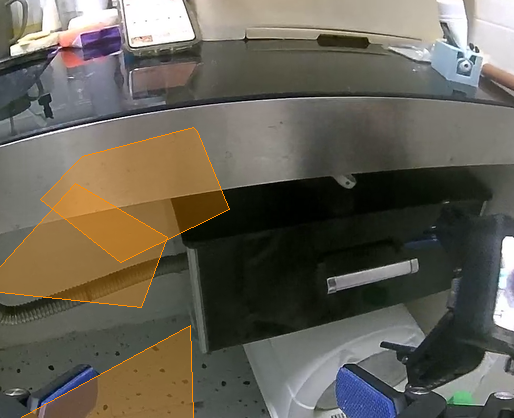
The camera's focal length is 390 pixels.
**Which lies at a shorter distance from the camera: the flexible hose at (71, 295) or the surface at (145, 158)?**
surface at (145, 158)

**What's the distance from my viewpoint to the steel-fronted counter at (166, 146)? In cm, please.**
26.4

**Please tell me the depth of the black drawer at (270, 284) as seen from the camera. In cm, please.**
47.2

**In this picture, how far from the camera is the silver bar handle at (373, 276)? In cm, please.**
48.6

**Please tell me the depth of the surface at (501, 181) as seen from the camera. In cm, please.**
51.5

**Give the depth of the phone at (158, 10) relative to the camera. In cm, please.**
40.6

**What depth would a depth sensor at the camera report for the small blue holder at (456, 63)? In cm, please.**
36.1

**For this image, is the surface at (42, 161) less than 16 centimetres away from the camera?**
Nope.

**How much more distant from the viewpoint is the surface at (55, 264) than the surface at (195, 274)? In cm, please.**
40.6

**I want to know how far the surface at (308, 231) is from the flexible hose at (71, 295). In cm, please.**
46.6

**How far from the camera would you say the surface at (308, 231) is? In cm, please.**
44.8

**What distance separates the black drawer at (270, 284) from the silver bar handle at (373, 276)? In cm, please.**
13.5

